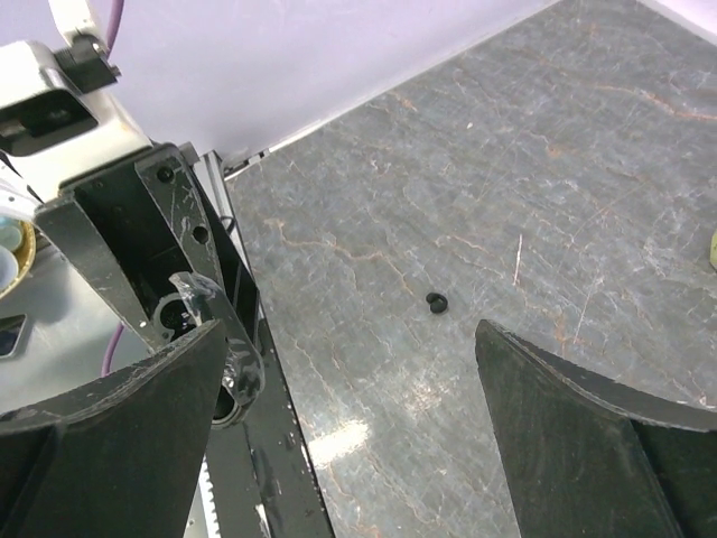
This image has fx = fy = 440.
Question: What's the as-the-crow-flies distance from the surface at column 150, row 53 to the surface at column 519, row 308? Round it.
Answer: Just about 0.60 m.

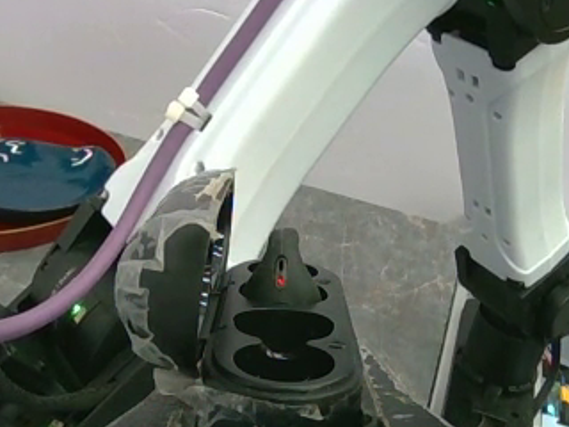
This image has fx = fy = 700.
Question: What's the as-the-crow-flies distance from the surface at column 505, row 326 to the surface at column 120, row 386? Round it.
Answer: Just about 0.35 m.

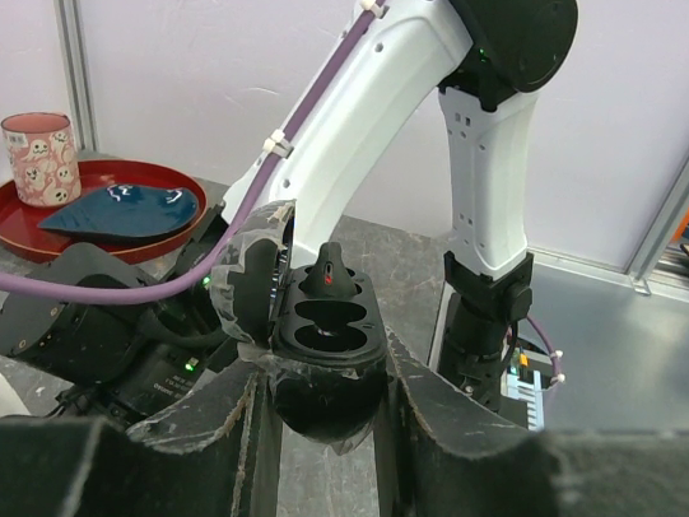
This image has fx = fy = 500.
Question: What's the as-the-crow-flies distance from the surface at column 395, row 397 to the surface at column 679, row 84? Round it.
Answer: Just about 0.76 m.

